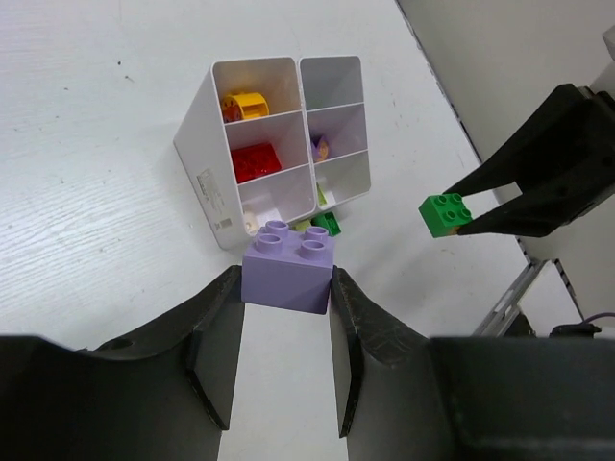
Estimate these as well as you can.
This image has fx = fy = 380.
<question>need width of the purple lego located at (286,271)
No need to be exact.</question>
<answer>0.03m.</answer>
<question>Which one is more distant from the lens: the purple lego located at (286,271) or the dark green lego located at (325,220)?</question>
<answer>The dark green lego.</answer>
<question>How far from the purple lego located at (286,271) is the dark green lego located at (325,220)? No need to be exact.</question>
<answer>0.32m.</answer>
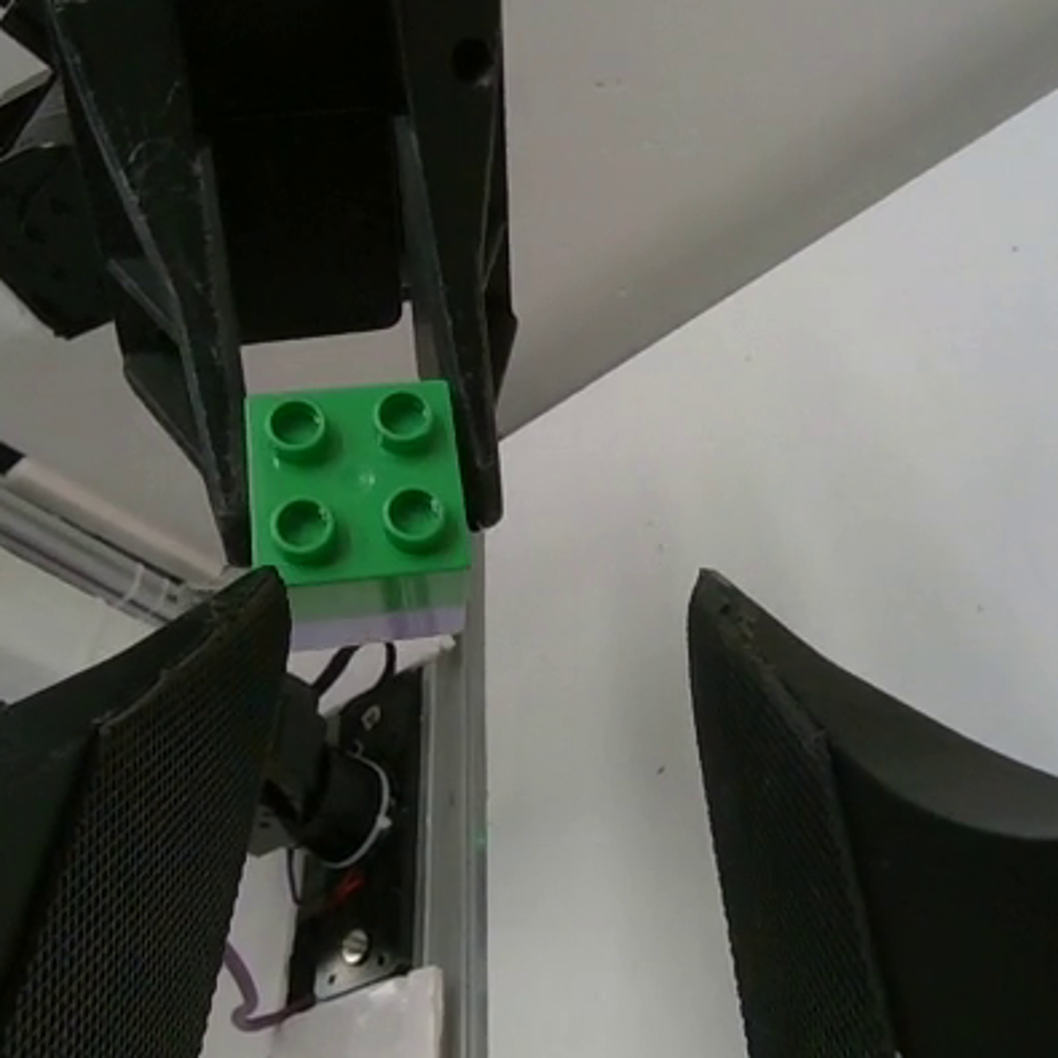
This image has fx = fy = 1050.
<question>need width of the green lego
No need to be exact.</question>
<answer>0.03m.</answer>
